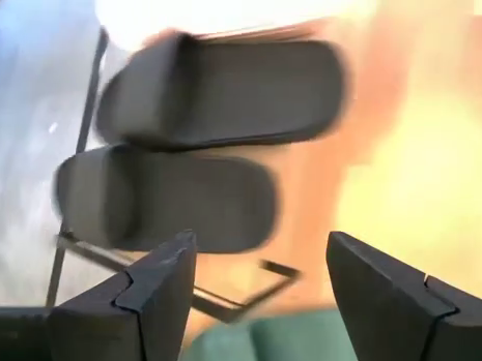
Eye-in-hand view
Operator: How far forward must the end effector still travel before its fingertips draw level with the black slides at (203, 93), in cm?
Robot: about 17.9 centimetres
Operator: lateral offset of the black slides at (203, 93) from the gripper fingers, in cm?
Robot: left: 3.0 centimetres
